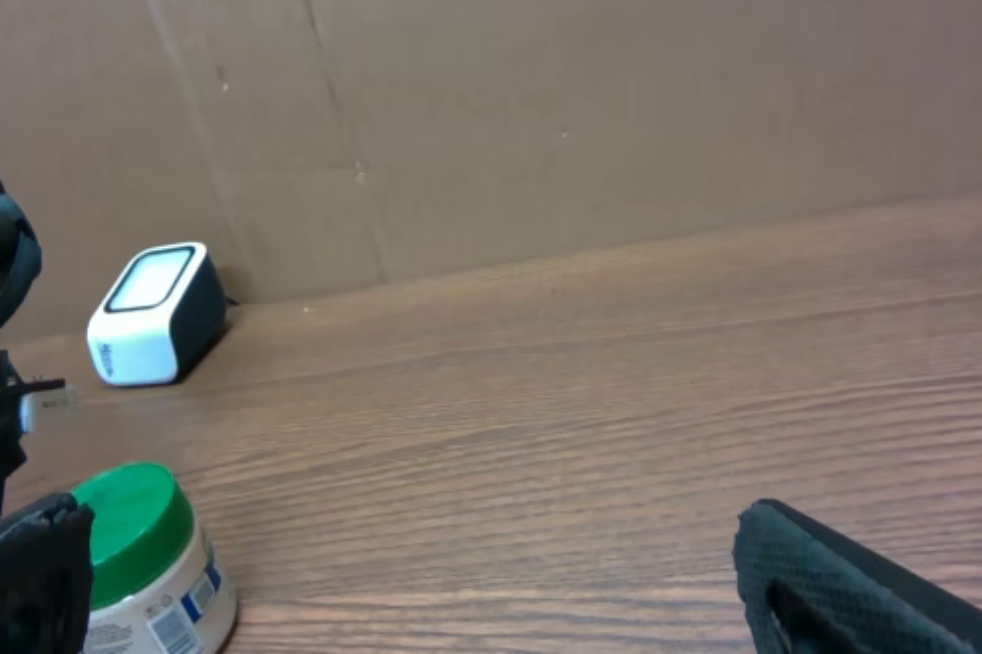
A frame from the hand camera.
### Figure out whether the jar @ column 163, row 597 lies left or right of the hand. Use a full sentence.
Compared with the jaws, the jar @ column 163, row 597 is off to the left.

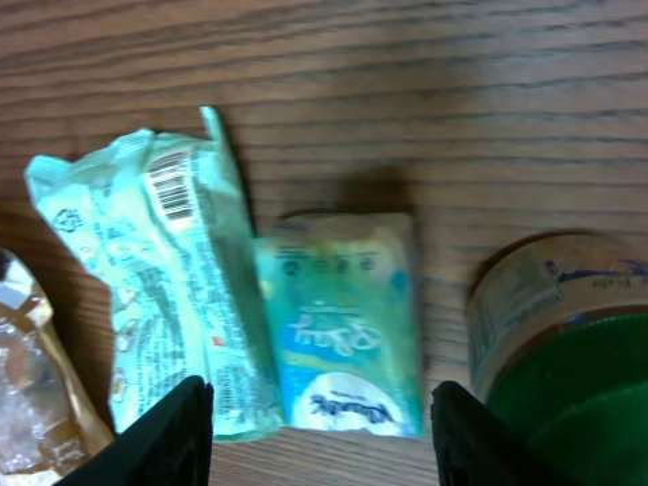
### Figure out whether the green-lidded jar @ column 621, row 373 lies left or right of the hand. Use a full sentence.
Compared with the jaws, the green-lidded jar @ column 621, row 373 is off to the right.

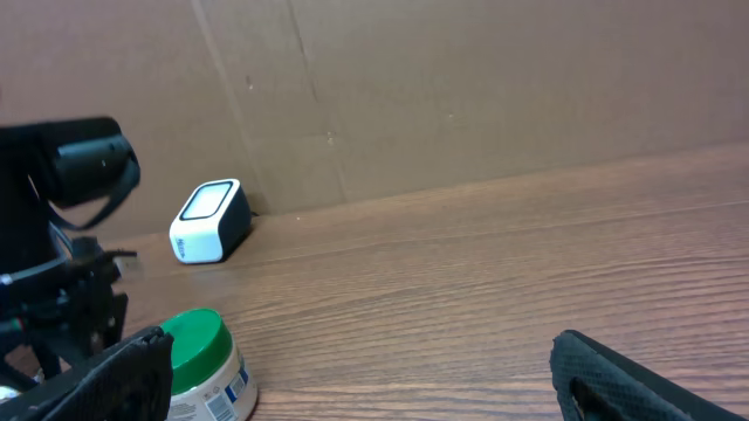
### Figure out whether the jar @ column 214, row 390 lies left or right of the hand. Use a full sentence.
Compared with the jaws, the jar @ column 214, row 390 is off to the left.

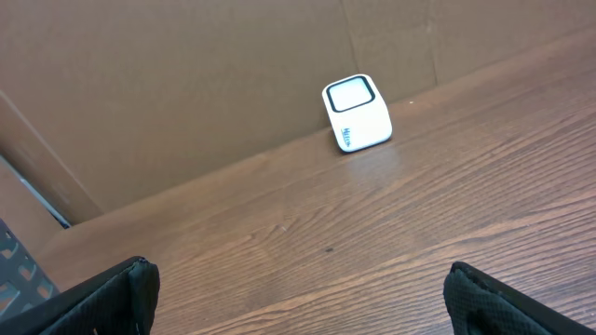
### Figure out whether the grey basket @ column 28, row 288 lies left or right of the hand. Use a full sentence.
Compared with the jaws, the grey basket @ column 28, row 288 is off to the left.

